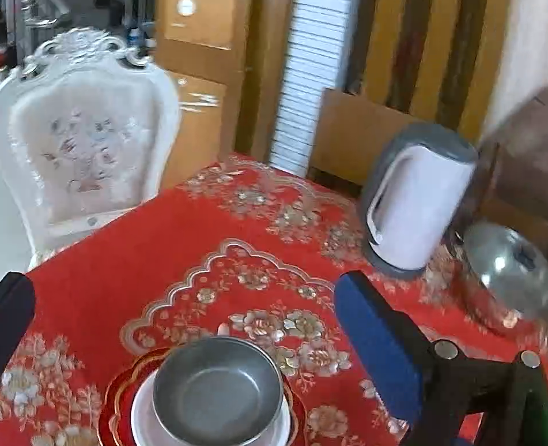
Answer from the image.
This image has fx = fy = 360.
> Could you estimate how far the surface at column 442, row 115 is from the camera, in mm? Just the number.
1012
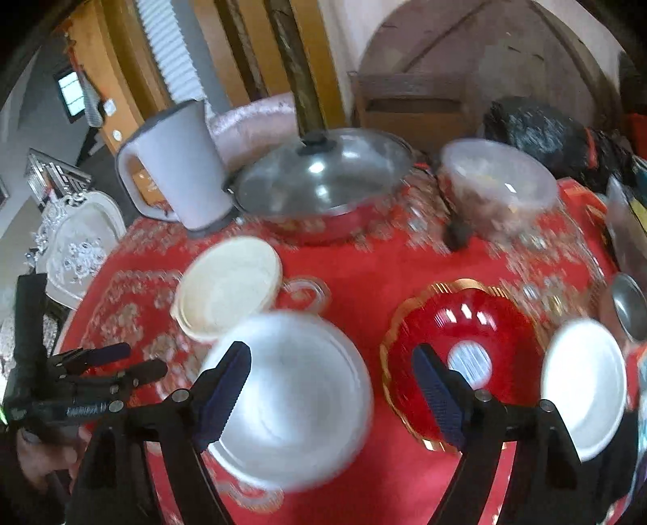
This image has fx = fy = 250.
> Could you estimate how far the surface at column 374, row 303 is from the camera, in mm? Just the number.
272
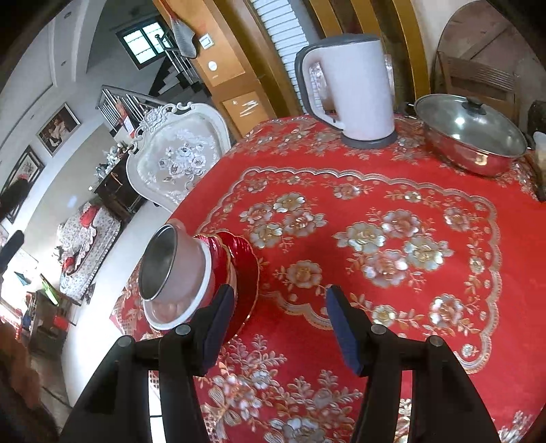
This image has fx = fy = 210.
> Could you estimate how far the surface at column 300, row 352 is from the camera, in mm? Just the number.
226
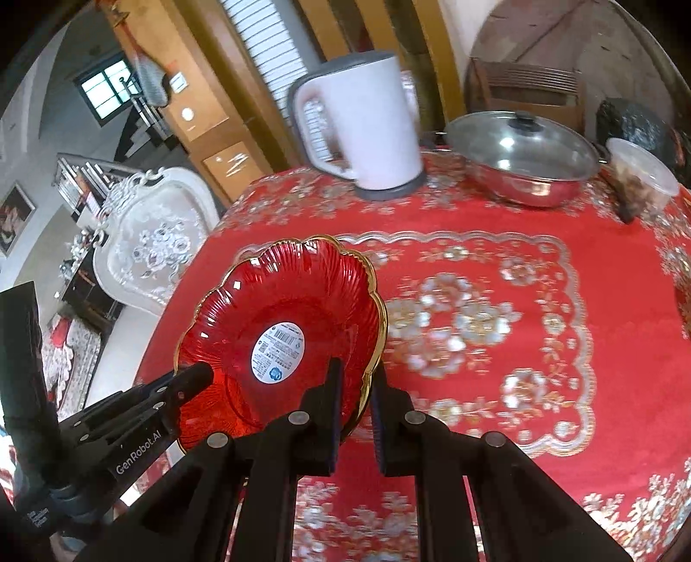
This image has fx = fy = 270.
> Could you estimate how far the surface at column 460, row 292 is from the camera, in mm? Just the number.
291
